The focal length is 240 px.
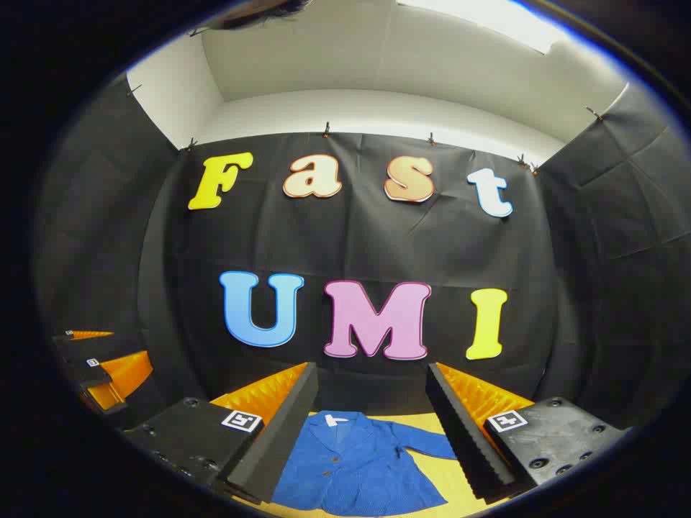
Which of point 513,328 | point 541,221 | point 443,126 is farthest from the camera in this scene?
point 443,126

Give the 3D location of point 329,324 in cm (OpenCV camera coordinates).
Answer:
(-6.3, 26.9, 81.9)

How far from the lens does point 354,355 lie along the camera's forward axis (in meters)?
0.78

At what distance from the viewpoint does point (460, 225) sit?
898 millimetres

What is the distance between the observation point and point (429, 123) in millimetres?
1952

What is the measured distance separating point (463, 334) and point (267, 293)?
760 mm

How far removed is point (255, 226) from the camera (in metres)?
0.89

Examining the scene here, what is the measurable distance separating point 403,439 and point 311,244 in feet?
2.87

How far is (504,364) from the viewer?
0.68 meters

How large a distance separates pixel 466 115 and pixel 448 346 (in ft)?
9.31

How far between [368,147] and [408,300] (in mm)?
861

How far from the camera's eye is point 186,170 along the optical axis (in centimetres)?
98.2

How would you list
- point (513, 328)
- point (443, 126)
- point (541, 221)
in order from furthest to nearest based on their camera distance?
point (443, 126) → point (541, 221) → point (513, 328)

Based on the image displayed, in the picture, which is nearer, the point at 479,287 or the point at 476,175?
the point at 479,287

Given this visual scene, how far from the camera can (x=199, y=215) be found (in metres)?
0.92

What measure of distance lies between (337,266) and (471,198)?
0.73m

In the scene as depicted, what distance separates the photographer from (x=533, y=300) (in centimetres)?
75.1

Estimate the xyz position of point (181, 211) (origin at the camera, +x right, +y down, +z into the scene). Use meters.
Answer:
(-0.815, -0.269, 0.915)

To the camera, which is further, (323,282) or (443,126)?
(443,126)

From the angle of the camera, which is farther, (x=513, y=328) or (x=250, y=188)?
(x=250, y=188)

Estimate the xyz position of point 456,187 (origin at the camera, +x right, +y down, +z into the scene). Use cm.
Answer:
(52.7, -39.9, 98.3)

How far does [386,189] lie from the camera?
973 millimetres

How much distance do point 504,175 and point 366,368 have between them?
53.54 inches
